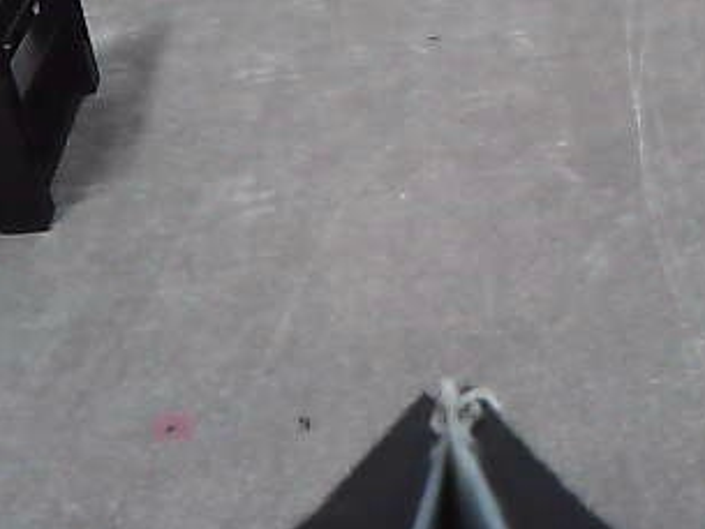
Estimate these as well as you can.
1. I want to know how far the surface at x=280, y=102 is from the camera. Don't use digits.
forty-five centimetres
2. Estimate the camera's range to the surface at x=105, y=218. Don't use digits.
thirty-eight centimetres
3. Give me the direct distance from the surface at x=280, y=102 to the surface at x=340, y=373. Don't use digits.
seventeen centimetres
